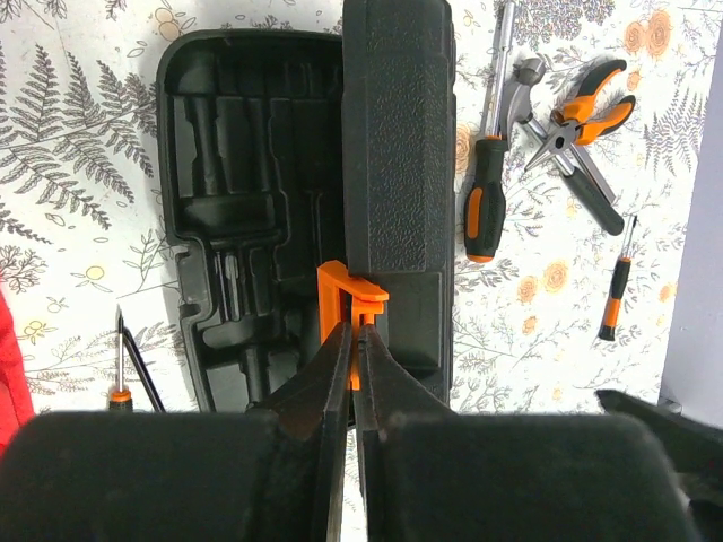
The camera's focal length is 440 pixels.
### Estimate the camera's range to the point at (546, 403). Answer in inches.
I'd say 18.9 inches.

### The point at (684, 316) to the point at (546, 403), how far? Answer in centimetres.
Somewhere around 28.5 centimetres.

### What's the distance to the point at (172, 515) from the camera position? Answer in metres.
0.029 metres or so.

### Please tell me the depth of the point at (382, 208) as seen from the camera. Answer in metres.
The point at (382, 208) sits about 0.148 metres away.

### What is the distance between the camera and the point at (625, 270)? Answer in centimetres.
The depth is 48.2 centimetres.

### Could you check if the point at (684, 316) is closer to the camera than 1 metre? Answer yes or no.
yes

